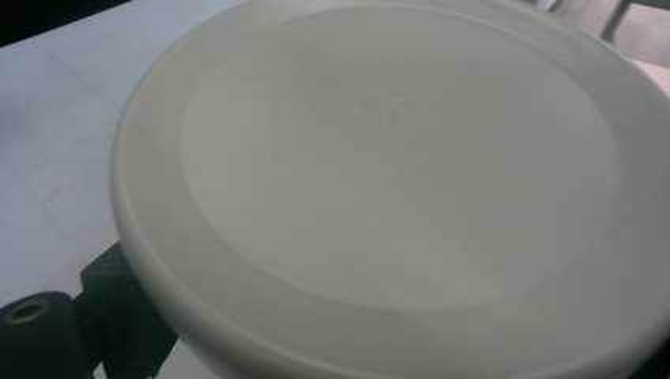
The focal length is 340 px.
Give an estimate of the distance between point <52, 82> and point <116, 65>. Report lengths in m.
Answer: It comes to 0.062 meters.
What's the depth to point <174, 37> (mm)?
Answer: Its depth is about 409 millimeters.
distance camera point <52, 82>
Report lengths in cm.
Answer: The camera is 35.3 centimeters from point <52, 82>.
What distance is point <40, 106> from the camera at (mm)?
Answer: Roughly 328 millimeters.
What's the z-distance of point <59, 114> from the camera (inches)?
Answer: Looks like 12.6 inches.
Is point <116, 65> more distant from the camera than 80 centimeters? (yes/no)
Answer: no
